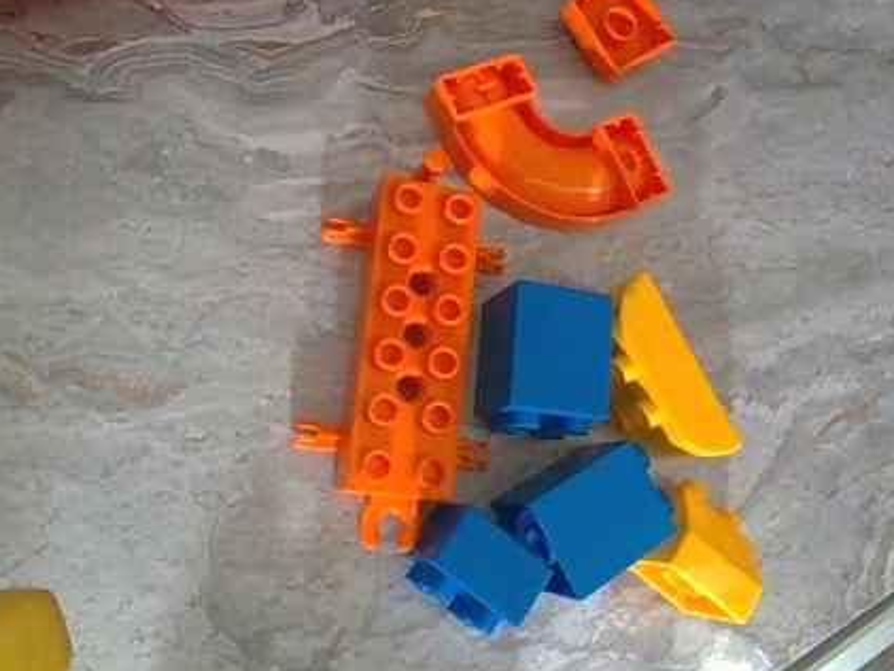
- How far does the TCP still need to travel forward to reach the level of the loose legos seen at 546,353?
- 5.8 in
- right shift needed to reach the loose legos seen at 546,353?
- yes
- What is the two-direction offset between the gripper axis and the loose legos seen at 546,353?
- right: 0.8 in, down: 1.7 in
